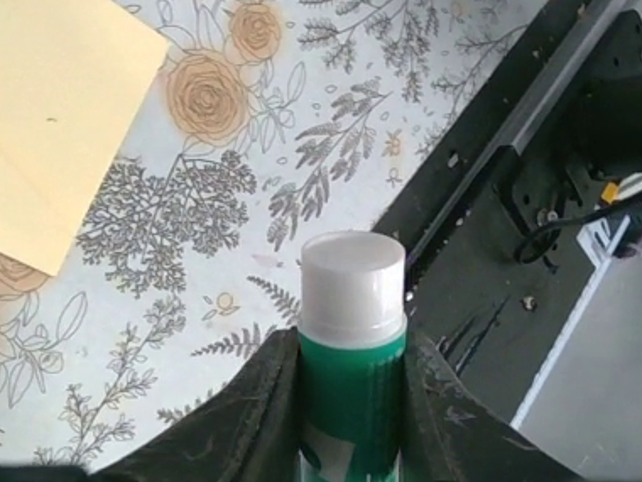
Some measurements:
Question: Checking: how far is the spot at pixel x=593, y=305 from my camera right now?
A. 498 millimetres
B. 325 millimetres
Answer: A. 498 millimetres

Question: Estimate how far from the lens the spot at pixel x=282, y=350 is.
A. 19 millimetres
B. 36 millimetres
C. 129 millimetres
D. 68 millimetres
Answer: C. 129 millimetres

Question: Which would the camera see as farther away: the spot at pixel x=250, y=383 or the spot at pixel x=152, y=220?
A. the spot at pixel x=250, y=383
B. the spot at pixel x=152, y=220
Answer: B. the spot at pixel x=152, y=220

